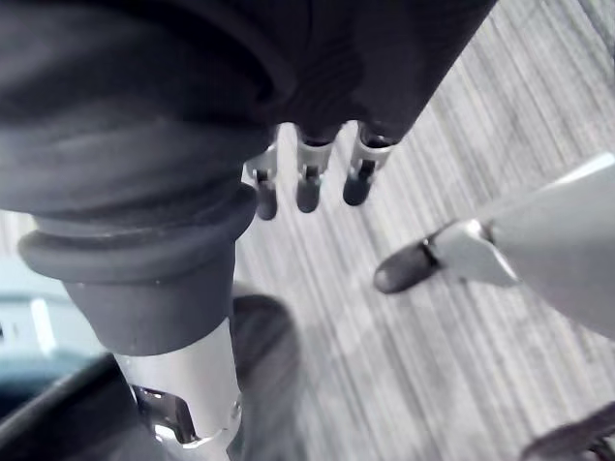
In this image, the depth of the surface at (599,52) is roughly 50.2 cm.
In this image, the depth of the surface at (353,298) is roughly 59.5 cm.
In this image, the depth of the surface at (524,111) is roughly 53.6 cm.
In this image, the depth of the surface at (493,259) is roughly 28.6 cm.
